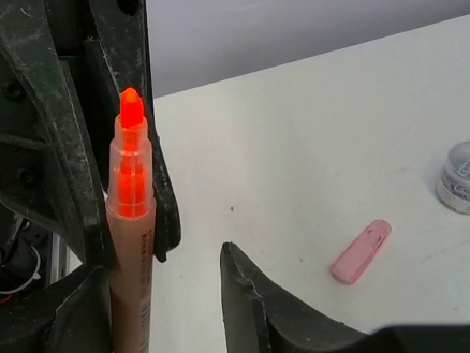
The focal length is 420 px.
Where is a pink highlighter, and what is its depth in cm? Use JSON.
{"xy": [355, 259], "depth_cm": 42.5}
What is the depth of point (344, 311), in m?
0.41
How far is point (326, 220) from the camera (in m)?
0.47
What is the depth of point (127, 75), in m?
0.12
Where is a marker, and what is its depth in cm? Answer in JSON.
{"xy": [131, 205], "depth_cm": 8.6}
